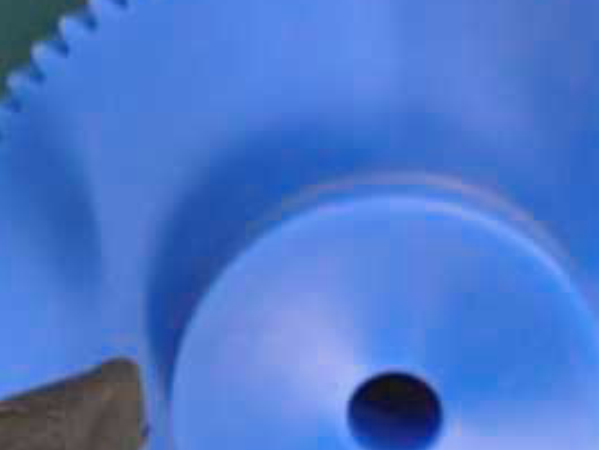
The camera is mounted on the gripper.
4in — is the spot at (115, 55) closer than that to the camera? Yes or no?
No
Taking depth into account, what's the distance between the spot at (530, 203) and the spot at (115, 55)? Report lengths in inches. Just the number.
2.2
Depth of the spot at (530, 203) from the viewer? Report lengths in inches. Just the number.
7.4
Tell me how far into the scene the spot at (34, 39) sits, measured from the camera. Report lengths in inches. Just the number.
7.9
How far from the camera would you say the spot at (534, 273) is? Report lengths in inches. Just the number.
7.1
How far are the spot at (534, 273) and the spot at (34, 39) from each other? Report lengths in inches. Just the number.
3.0
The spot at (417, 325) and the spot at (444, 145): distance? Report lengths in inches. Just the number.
0.9
